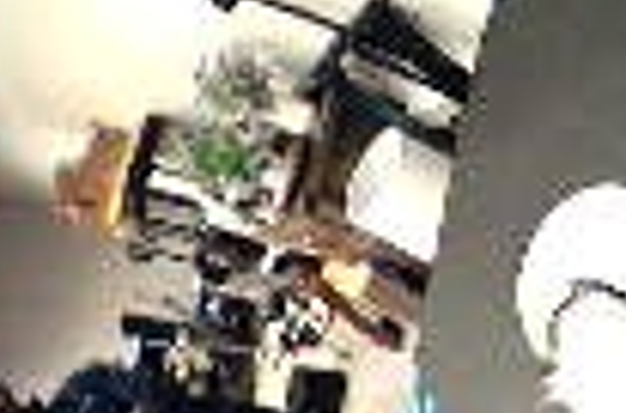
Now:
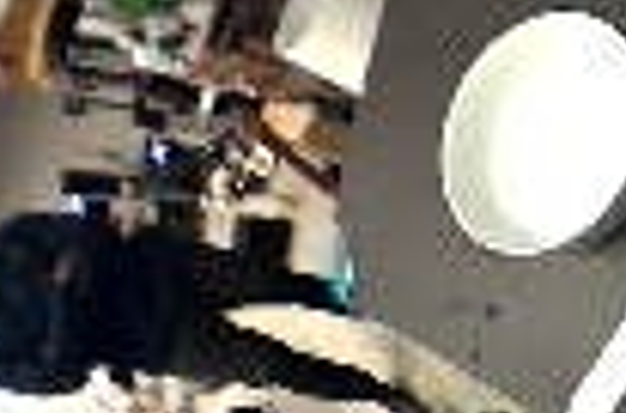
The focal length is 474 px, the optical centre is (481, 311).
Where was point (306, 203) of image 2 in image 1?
[362, 356]
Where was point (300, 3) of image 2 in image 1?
[365, 174]
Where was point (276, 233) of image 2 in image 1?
[331, 385]
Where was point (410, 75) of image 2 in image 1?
[479, 238]
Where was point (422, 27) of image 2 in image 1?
[487, 198]
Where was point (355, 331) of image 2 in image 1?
out of view
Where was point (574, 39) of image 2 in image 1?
[617, 204]
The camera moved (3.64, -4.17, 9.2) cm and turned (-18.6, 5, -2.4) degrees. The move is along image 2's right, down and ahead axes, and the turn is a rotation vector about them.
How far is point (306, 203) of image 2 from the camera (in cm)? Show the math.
Match in image 1: (362, 356)
Lens distortion: too large to triangulate
Depth by eye: about 271.8 cm
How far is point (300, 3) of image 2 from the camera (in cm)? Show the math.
Match in image 1: (365, 174)
Lens distortion: too large to triangulate
Depth by eye: about 109.6 cm
